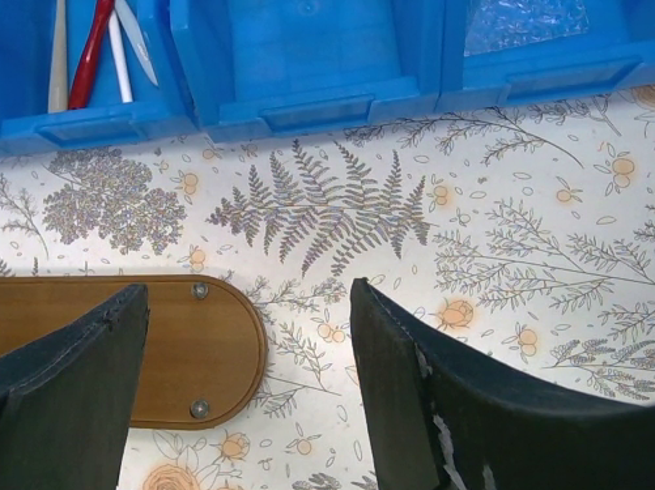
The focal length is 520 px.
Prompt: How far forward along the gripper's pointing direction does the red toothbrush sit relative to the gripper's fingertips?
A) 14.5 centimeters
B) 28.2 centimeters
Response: B

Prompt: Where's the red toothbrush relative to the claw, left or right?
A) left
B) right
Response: A

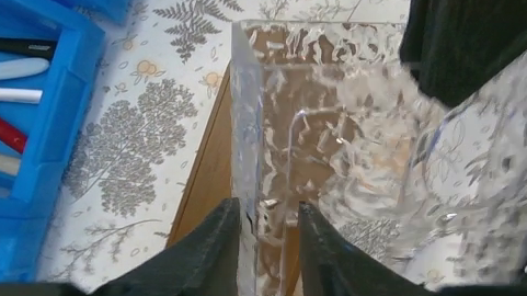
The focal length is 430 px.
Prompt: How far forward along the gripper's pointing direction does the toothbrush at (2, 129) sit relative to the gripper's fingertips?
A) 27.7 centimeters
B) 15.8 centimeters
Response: B

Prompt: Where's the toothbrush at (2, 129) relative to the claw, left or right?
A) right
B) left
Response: B

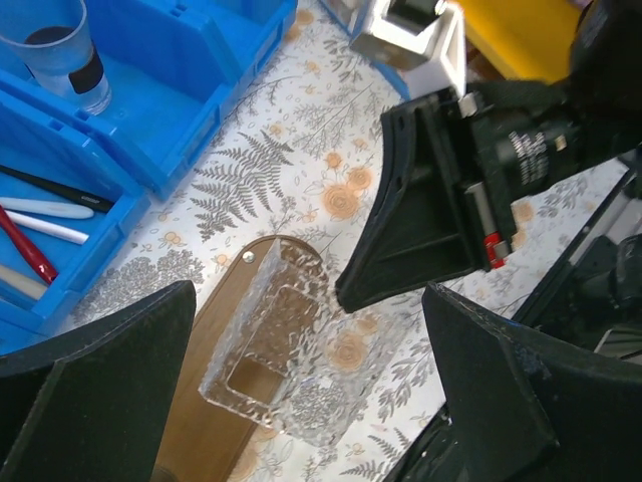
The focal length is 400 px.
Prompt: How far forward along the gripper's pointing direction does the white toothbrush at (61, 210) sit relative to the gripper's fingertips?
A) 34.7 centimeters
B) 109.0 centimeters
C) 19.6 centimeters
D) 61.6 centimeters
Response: C

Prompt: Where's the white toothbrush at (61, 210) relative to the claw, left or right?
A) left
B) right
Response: A

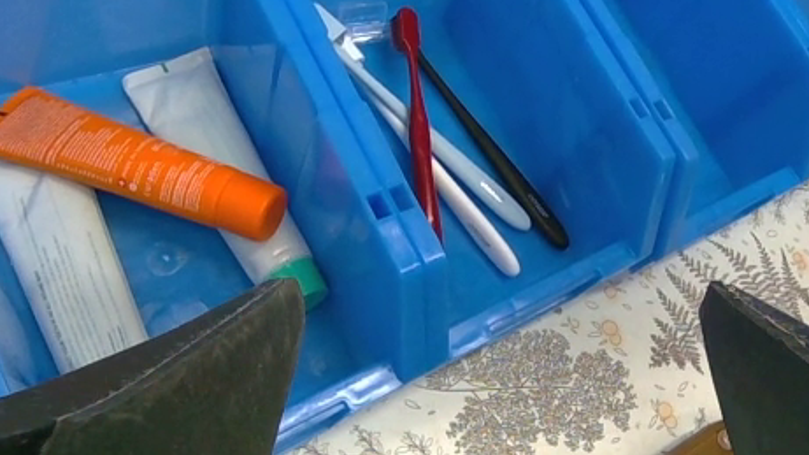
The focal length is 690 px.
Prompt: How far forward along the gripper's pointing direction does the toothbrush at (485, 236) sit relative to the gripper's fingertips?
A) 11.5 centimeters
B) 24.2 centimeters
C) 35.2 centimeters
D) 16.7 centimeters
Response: D

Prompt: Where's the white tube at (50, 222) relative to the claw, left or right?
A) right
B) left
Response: B

